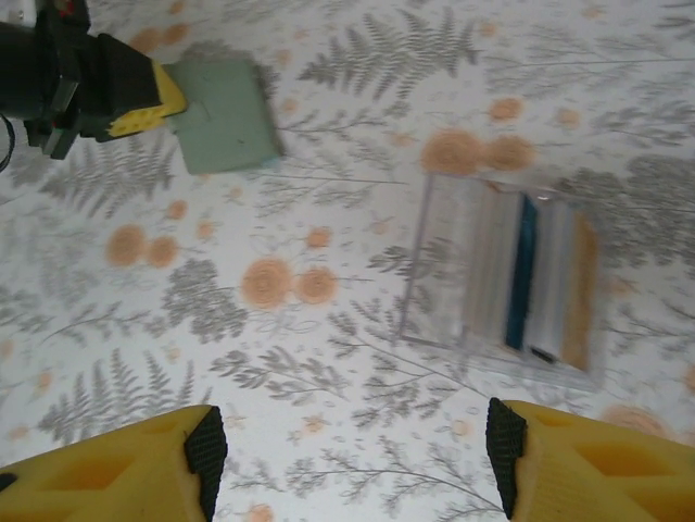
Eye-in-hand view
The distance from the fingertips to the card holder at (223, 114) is 0.32 m.
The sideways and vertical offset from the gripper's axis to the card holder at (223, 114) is 0.10 m to the left and 0.03 m up.
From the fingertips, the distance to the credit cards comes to 0.16 m.
